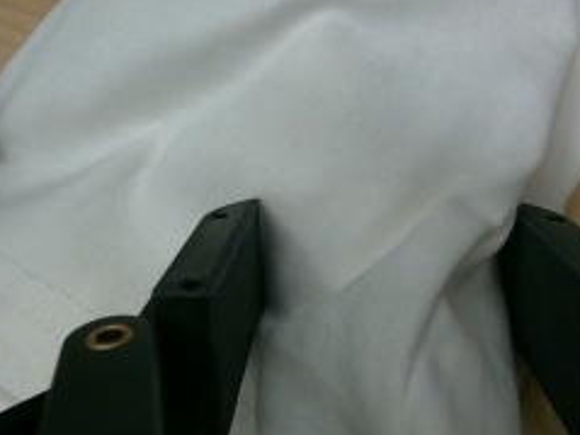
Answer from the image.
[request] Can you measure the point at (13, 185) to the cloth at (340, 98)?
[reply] ~84 millimeters
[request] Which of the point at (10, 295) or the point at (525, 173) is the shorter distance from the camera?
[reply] the point at (525, 173)
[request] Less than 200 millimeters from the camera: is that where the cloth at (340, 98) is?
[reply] yes
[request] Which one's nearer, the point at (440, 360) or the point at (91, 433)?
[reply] the point at (91, 433)
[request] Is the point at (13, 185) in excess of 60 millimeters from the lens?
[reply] yes
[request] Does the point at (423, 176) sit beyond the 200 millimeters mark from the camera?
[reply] no
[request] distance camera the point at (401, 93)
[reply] ~95 millimeters
